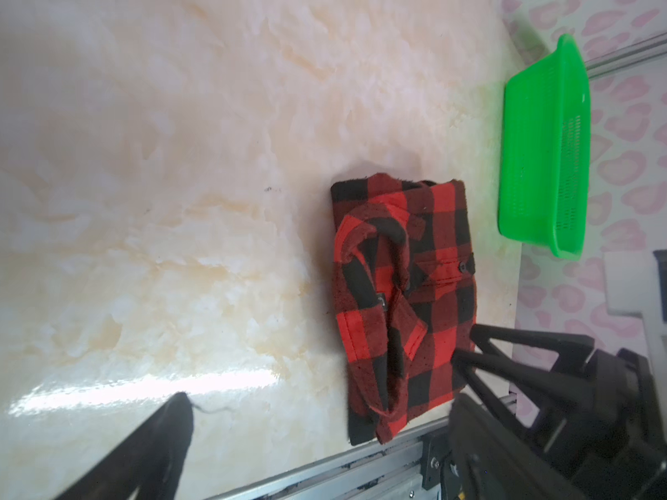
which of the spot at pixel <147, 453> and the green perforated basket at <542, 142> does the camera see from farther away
The green perforated basket at <542, 142> is deeper.
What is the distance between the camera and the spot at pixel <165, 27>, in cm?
Approximately 18.6 centimetres.
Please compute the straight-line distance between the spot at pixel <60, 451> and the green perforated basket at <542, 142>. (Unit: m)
The distance is about 0.702 metres.
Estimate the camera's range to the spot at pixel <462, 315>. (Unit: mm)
I'd estimate 333 millimetres.
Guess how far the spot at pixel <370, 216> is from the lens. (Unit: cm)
Looks like 23.2 centimetres.
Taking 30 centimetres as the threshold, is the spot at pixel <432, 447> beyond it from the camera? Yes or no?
Yes
